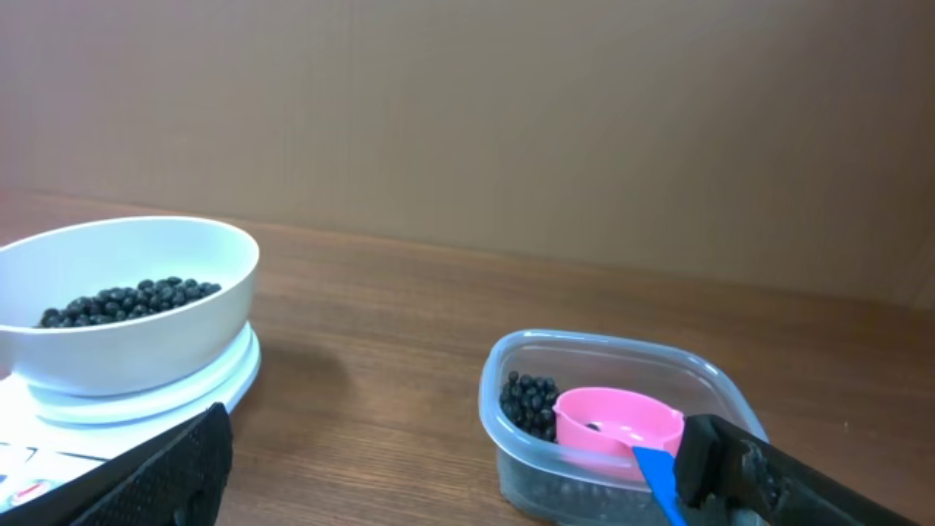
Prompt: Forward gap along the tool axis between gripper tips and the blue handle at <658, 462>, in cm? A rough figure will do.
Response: 10

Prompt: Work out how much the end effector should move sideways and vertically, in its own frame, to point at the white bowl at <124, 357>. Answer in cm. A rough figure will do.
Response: left by 19, then down by 9

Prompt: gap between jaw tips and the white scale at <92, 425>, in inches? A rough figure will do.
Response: 12

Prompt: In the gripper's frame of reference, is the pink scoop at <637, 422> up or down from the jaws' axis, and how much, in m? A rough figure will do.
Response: down by 0.15

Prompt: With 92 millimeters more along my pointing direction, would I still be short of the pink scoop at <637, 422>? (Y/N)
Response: Y

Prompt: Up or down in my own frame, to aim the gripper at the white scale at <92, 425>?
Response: down

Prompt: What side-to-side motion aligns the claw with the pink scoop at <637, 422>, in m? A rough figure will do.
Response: right by 0.11

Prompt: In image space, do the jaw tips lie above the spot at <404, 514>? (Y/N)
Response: Y

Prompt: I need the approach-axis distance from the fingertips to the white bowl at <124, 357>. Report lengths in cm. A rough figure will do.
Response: 14

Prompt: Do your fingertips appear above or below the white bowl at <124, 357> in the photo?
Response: below

